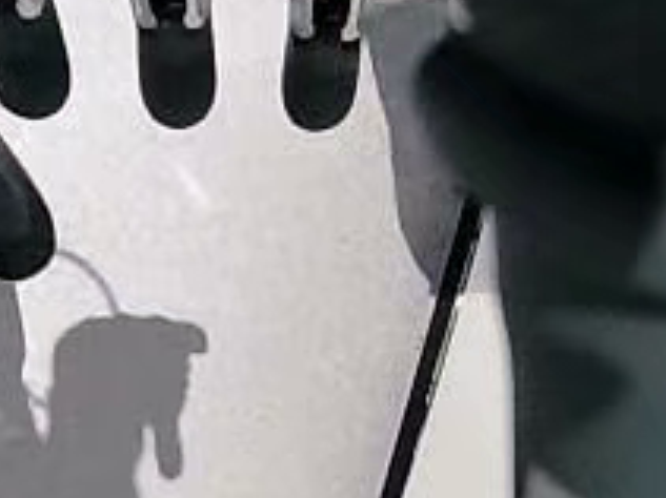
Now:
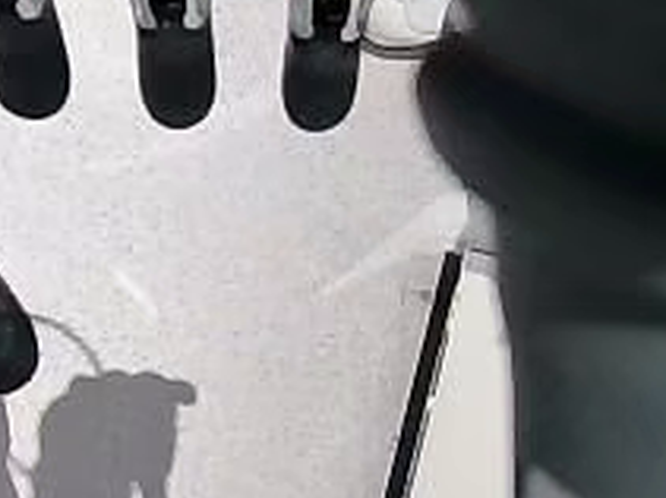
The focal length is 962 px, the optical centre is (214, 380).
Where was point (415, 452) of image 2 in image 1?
[440, 351]
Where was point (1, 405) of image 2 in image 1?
[16, 298]
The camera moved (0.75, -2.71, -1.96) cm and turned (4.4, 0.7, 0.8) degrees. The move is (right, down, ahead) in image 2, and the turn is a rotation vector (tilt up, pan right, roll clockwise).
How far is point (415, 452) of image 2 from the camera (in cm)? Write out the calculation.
Same point in image 1: (440, 351)
Lens distortion: small
With the camera's turn undone = (440, 351) rotated by (-4.4, -0.7, -0.8) degrees = (428, 422)
Shift in y = 422 - 452 = -30 px
Pixels from centre = 422 - 380 = 42 px
Depth = (focal length * move down - pixels from centre * move ahead) / shift = (962 * (-2.71) - 42 * (-1.96)) / (-30) = (-2607.02 - (-82.32)) / (-30) = -2524.7 / (-30) = 84.2 cm
